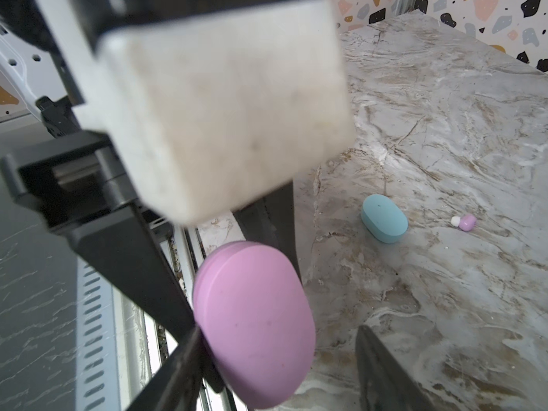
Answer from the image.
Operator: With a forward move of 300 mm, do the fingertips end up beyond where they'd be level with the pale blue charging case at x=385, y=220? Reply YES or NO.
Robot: YES
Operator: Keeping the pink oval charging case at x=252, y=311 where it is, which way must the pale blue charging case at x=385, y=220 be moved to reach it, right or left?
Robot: left
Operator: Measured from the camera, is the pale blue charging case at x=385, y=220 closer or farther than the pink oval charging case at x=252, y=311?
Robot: farther
